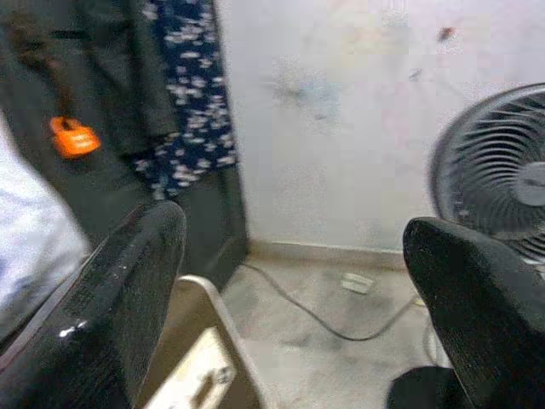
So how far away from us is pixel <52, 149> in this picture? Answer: Roughly 66.5 centimeters from the viewpoint.
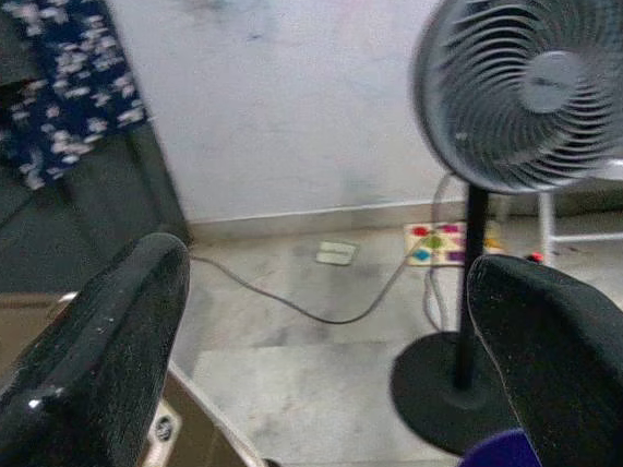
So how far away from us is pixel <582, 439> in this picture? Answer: Roughly 6.6 centimeters from the viewpoint.
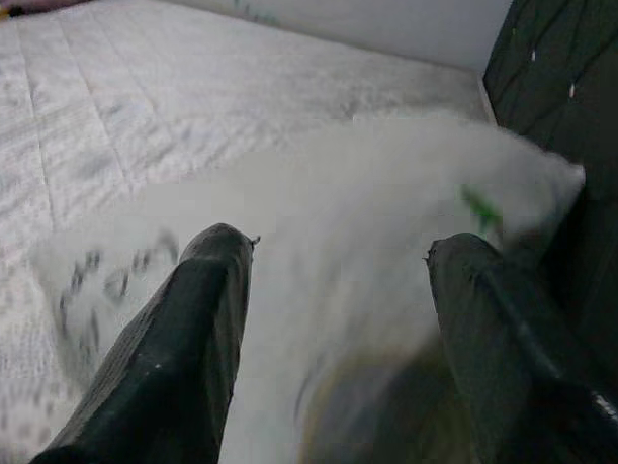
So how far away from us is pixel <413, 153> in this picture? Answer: Roughly 38.5 centimeters from the viewpoint.
